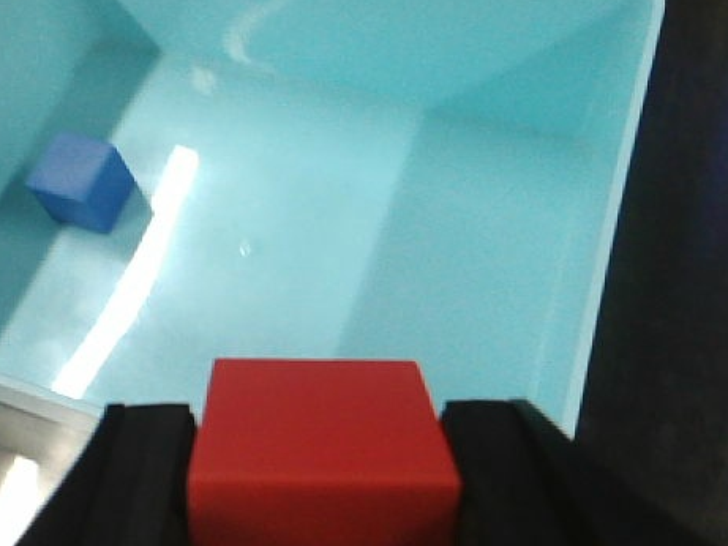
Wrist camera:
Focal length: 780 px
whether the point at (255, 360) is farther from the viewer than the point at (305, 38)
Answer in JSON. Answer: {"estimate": false}
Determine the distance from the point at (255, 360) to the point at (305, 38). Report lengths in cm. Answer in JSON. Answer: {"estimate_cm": 32.0}
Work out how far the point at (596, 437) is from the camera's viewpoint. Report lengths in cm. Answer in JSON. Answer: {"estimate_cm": 34.7}
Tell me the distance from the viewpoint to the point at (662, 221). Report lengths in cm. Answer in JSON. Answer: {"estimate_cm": 39.4}
